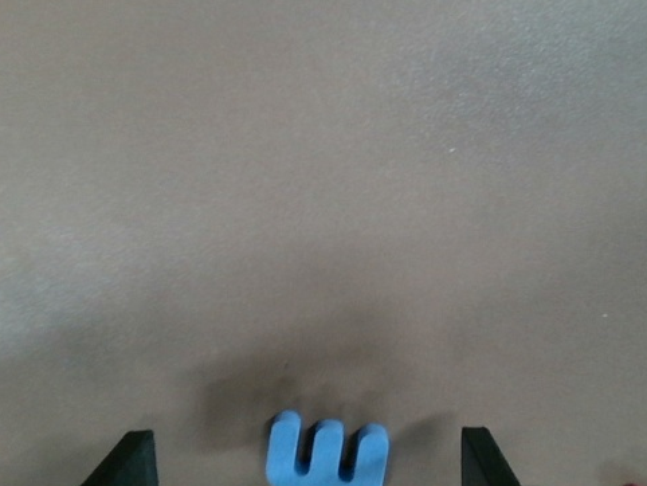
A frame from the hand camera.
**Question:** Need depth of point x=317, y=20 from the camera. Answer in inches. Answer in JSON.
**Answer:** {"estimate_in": 6.0}

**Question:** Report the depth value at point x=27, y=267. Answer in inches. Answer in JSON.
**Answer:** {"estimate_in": 6.5}

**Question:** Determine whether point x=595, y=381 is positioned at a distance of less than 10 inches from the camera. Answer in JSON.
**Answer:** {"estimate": true}

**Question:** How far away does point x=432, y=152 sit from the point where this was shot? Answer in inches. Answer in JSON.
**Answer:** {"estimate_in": 6.1}

